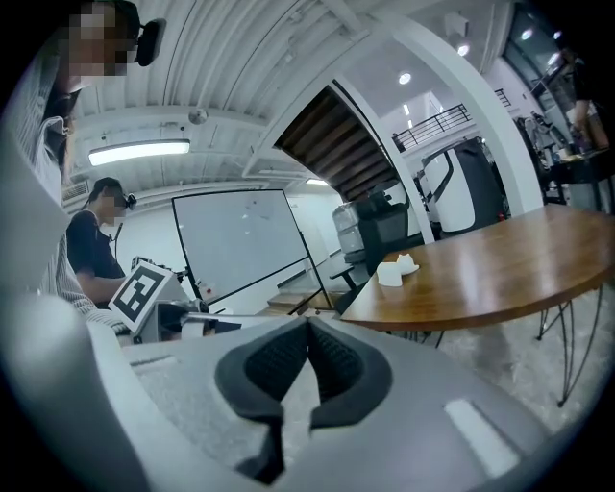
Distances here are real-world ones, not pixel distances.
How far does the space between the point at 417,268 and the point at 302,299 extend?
1.981 metres

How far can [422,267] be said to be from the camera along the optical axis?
46.6 centimetres

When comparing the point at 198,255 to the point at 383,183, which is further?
the point at 383,183

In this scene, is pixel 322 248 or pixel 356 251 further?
pixel 322 248

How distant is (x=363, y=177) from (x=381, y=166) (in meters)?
0.452

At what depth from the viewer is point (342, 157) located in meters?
2.537

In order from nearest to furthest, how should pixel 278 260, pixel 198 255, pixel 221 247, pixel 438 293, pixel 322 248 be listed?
pixel 438 293 < pixel 198 255 < pixel 221 247 < pixel 278 260 < pixel 322 248

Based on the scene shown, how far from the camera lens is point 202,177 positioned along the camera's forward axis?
2.323 m

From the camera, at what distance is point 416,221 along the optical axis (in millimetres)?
1761

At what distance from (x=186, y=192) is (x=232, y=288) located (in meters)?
2.326

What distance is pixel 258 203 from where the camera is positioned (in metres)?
1.426

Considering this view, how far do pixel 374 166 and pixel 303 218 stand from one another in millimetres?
2308

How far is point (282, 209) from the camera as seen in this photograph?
1.617 m

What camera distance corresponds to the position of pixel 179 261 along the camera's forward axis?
2.005 m

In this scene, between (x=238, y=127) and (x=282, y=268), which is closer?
(x=282, y=268)

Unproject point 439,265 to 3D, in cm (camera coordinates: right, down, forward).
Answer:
(47.5, 7.4, 41.6)

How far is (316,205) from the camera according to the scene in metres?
4.700

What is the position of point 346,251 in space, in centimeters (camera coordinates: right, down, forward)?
(72.5, 11.6, 270.9)

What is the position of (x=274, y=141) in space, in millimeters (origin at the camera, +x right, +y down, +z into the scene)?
(-553, -1679, 2022)

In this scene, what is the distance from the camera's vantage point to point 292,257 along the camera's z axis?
154.1 cm

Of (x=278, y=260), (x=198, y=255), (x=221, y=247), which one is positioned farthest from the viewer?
(x=278, y=260)

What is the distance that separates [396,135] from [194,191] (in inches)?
308.27

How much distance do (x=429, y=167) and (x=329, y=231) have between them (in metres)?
3.688
